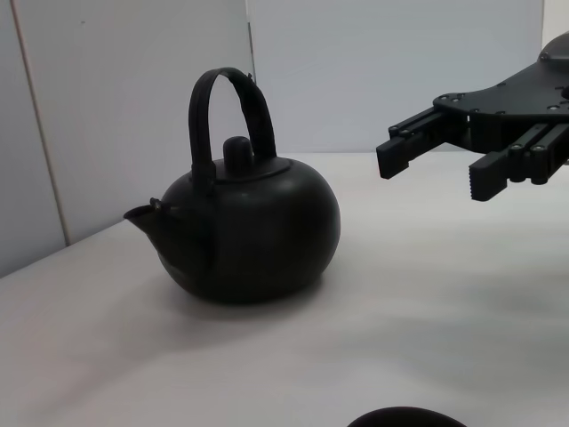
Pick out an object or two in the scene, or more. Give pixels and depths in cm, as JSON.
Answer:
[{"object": "handle", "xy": [201, 120], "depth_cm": 34.3}]

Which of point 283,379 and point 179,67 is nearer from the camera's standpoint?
point 283,379

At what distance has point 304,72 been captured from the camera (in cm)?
82.5

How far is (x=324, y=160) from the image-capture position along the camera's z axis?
80.5cm

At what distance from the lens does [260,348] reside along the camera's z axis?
0.32m

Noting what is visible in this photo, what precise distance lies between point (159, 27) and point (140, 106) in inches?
4.04

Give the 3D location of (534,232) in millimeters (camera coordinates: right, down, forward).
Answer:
(209, 14, 447)

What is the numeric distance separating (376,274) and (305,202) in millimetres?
86

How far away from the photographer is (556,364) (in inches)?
10.94

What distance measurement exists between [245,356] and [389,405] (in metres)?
0.09

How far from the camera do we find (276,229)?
1.141 ft

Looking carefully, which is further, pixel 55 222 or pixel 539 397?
pixel 55 222

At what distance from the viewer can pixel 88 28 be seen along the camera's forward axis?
1.820 ft

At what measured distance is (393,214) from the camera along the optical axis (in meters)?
0.53

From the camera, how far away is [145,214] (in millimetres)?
300

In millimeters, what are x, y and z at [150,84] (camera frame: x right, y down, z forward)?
(-151, -156, 643)

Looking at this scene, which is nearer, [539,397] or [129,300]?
[539,397]

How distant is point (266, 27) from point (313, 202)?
0.54m
